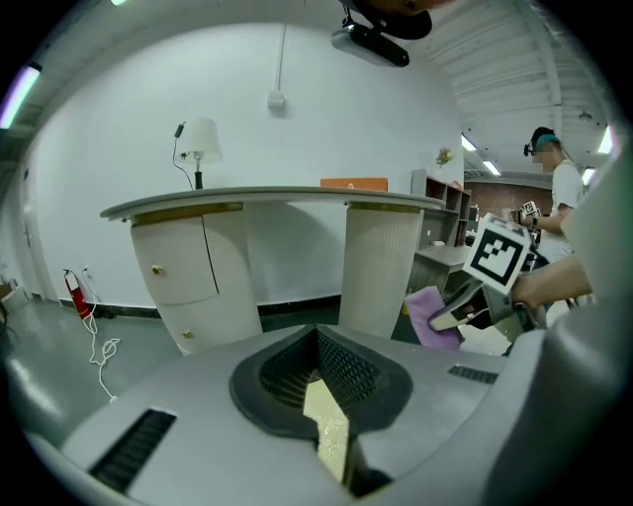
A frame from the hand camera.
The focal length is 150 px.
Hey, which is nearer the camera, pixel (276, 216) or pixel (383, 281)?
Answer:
pixel (383, 281)
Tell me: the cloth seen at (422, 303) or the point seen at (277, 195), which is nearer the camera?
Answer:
cloth
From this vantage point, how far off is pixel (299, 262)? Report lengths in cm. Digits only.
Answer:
91.8
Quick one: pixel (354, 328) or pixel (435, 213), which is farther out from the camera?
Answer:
pixel (435, 213)
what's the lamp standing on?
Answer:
The lamp is standing on the long curved-edge desk against the wall.
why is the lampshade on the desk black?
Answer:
It isn't black, the lampshade is white.
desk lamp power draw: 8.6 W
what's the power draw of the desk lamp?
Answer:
The desk lamp draws 8.6 W.
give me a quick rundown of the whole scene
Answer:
It's an indoor room with a desk against a white wall, holding a lamp and an orange box-like item. On the right, a hand is by a gripper with a black-and-white marker cube near a purple cloth, and a person in a cap stands further back. A red fire extinguisher and a white cable are on the floor to the left.
